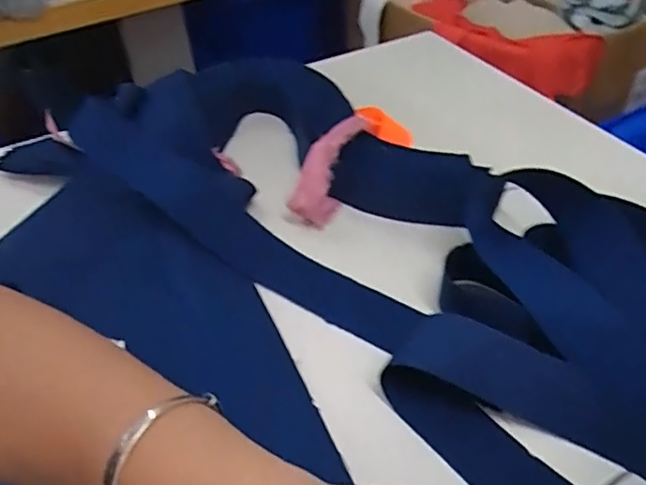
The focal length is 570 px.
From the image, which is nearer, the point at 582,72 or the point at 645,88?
the point at 582,72

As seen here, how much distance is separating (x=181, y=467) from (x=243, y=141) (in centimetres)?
35.4

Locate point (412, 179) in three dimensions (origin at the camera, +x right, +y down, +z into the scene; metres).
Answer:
(0.071, -0.050, 0.445)

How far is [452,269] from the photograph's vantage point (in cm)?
36.8

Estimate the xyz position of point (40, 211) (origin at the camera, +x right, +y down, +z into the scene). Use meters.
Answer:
(-0.212, -0.024, 0.436)

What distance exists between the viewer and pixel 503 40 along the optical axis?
892mm

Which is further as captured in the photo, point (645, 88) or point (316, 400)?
point (645, 88)

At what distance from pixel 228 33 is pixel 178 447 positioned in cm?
102.2

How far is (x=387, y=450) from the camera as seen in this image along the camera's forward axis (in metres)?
0.31

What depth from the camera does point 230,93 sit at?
0.55 meters

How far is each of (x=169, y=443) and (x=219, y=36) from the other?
3.332 feet

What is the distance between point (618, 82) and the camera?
959 millimetres

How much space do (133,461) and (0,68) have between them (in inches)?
42.02

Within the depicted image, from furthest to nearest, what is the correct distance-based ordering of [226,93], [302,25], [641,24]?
[302,25]
[641,24]
[226,93]

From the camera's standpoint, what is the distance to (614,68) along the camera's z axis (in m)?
0.93

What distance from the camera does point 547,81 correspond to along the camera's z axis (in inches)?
35.74

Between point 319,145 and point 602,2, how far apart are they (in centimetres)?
85.6

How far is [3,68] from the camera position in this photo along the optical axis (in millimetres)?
1075

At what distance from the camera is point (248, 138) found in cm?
54.5

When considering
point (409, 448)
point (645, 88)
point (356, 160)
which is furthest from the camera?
point (645, 88)

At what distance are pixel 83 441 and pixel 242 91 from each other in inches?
14.53

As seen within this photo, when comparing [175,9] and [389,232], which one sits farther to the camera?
[175,9]

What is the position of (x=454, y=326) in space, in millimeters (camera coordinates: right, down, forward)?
(75, 48, 320)
